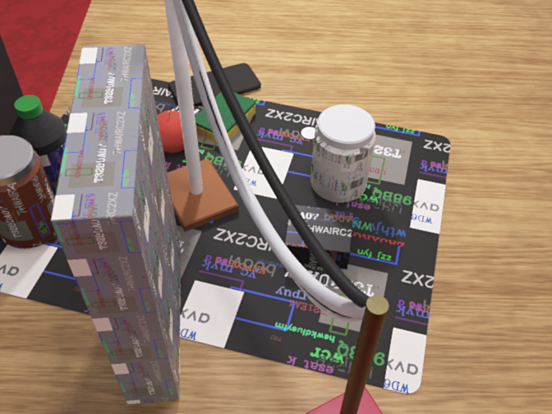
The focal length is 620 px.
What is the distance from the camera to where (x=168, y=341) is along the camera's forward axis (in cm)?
61.5

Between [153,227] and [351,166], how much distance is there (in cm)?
34.0

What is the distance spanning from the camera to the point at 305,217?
2.638 ft

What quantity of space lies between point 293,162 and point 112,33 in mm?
450

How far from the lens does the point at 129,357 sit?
23.55 inches

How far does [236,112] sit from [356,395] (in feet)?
0.914

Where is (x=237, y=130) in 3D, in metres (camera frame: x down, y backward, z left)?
(-0.118, -0.955, 0.059)

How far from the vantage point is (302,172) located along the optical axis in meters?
0.907

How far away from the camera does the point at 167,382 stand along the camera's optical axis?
25.48 inches

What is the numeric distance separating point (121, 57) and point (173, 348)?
302mm

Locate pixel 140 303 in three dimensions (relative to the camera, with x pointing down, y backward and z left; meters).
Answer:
(0.081, -0.526, 0.114)

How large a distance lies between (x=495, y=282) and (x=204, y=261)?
37.7cm

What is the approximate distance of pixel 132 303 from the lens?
0.525 metres

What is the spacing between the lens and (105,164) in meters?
0.469

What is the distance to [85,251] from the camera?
0.465m

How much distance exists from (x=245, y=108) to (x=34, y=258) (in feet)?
1.225

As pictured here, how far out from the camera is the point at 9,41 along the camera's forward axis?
2.110 m

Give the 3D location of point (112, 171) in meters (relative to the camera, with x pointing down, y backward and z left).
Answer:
(-0.027, -0.465, 0.122)
